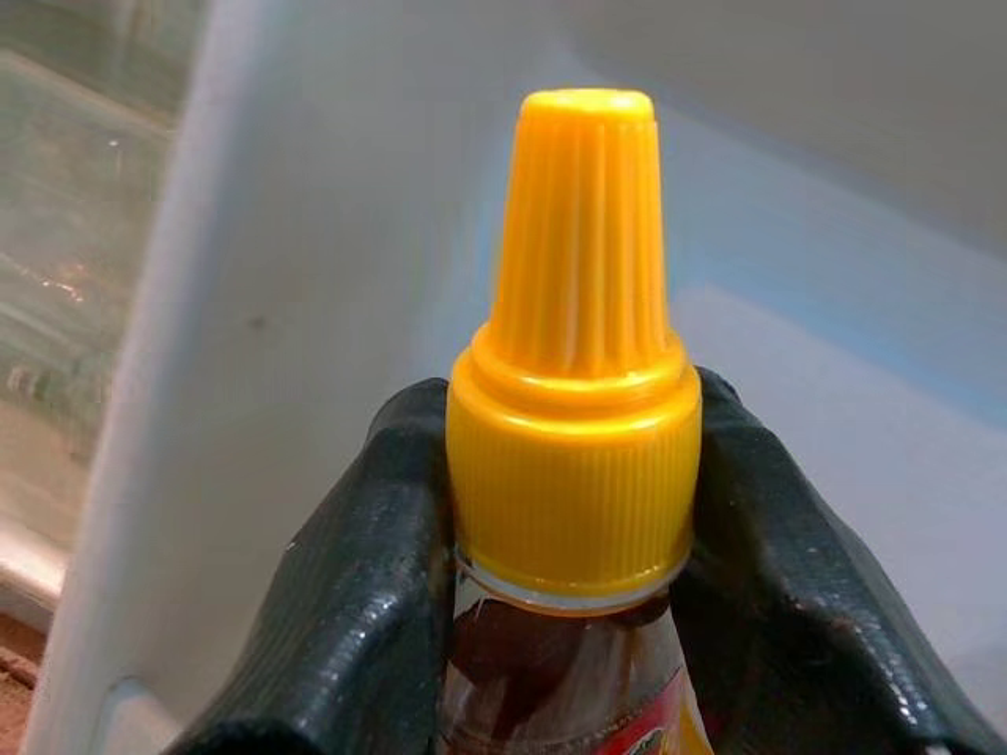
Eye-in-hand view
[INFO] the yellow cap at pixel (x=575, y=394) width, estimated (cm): 2.2
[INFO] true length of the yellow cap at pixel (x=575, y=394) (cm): 4.9
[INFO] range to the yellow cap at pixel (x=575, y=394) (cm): 5.9
